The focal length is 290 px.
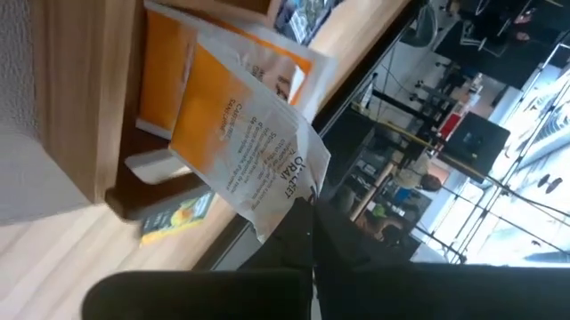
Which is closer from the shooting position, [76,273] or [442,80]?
[76,273]

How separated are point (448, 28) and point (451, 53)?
1.214 feet

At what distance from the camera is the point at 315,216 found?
0.088 meters

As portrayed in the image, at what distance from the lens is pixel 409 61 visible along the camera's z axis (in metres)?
3.833

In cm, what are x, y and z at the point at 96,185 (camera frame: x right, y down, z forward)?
(-7.1, 0.9, 10.9)

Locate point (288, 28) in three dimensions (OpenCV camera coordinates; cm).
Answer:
(0.4, -10.3, 22.2)

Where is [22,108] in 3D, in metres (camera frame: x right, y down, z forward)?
(-0.108, -0.022, 0.119)

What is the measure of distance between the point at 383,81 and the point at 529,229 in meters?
2.118

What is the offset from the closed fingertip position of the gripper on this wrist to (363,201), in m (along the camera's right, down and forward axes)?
(0.657, 0.306, 2.260)

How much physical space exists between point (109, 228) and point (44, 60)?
0.424 ft

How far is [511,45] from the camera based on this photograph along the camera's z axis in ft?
11.530

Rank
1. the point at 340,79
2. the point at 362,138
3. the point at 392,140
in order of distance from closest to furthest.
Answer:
the point at 340,79
the point at 362,138
the point at 392,140

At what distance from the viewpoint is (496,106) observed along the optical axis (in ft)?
11.168

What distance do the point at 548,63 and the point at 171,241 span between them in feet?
14.716

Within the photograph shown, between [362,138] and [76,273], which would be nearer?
[76,273]

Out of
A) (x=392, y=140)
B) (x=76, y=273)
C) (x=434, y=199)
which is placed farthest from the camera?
(x=434, y=199)

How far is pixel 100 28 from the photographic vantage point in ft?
0.272

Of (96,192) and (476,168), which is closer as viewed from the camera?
(96,192)

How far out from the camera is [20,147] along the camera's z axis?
12.6 centimetres

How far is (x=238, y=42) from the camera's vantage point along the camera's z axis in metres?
0.120

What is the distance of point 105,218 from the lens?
0.192 meters

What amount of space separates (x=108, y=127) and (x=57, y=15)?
0.041 metres

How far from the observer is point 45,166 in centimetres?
14.0

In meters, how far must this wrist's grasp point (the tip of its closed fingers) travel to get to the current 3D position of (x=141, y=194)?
0.070

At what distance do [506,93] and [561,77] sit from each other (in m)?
0.505

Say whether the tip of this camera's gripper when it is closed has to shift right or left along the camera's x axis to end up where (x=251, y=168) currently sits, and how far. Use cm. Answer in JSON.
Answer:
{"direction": "left", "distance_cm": 2.2}

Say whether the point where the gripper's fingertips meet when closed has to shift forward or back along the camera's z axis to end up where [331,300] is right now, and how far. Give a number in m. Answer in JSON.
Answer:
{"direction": "back", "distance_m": 0.035}
